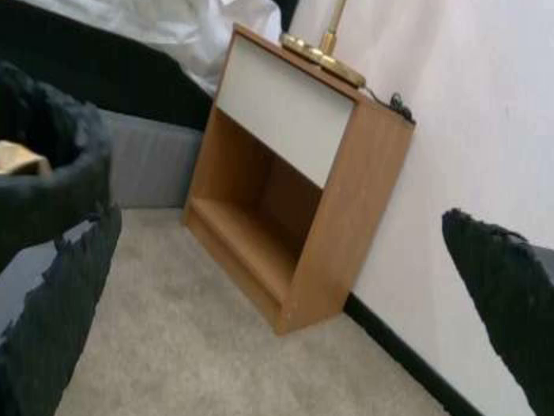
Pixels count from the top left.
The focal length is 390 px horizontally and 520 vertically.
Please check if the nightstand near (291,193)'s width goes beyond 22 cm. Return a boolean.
True

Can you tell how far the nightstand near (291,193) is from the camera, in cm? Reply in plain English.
The estimated depth of the nightstand near (291,193) from the camera is 122.8 cm.

